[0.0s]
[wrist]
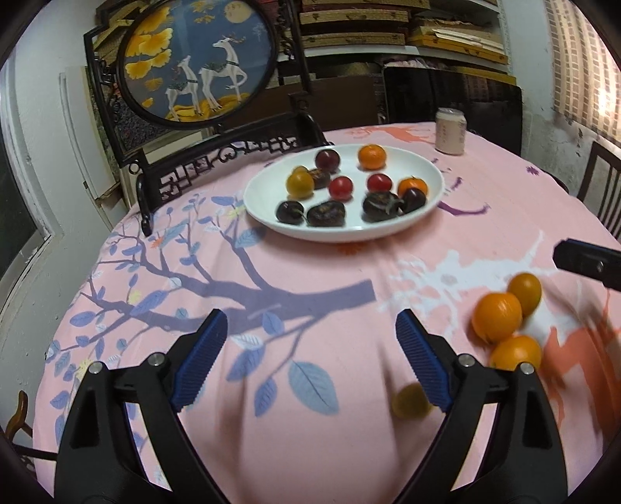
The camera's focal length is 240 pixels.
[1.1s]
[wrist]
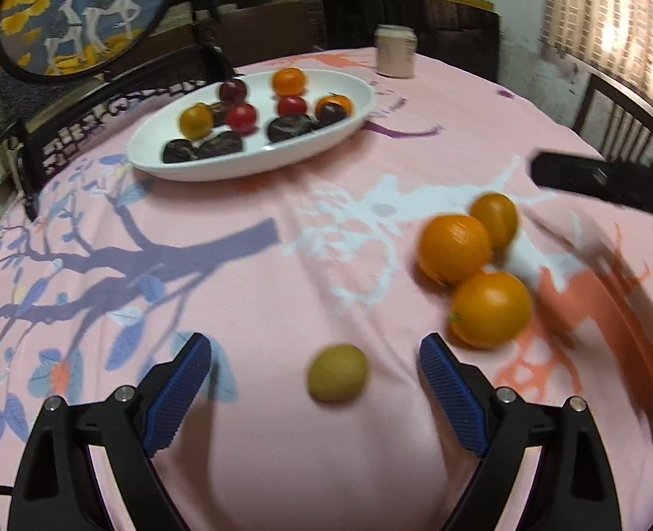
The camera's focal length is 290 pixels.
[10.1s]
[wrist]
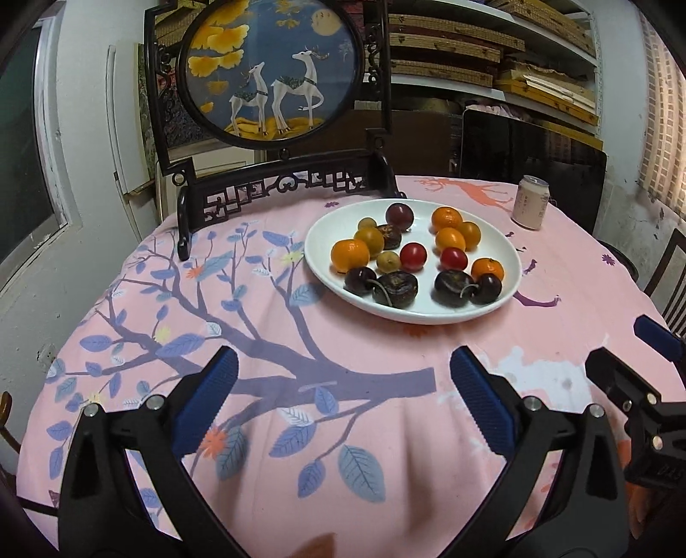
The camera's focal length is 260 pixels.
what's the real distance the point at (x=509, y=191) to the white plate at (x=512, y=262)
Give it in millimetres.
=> 415 mm
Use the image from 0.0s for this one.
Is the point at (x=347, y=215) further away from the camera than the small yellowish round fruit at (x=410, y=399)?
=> Yes
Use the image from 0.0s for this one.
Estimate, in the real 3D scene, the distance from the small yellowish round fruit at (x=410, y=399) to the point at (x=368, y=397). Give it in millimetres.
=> 30 mm
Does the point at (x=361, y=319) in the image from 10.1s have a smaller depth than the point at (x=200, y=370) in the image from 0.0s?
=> No
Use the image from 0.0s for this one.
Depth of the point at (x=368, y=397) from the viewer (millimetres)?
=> 126 mm
